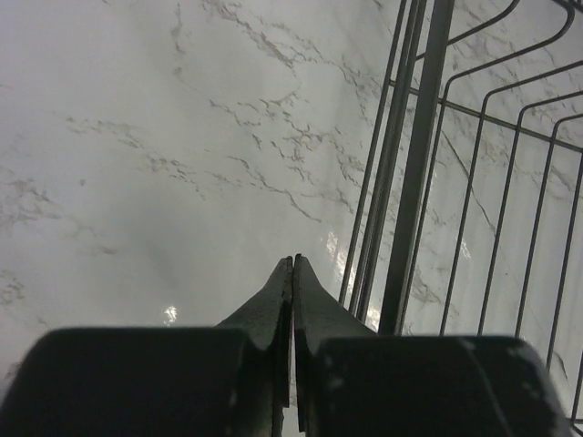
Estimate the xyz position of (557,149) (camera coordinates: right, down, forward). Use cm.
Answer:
(20.4, -5.5, 27.7)

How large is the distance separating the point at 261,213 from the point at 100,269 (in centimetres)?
9.5

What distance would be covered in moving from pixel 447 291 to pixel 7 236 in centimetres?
27.0

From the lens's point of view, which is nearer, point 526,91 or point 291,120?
point 291,120

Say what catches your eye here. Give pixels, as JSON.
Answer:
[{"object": "rack wires", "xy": [419, 164]}]

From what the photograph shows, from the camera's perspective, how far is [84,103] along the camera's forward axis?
192mm

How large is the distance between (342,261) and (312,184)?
2.11 inches

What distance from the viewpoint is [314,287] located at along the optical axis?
108mm

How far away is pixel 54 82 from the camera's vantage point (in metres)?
0.19

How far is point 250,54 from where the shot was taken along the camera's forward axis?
0.705ft

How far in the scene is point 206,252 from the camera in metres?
0.21

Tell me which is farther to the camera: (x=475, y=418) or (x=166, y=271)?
(x=166, y=271)

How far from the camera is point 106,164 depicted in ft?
0.64

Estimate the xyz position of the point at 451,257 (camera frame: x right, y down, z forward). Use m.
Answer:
(0.110, 0.027, 0.253)

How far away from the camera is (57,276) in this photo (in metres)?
0.19

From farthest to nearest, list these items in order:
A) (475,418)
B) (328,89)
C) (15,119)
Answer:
(328,89) → (15,119) → (475,418)

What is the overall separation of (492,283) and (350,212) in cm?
12.5

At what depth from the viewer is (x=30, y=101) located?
18.6cm
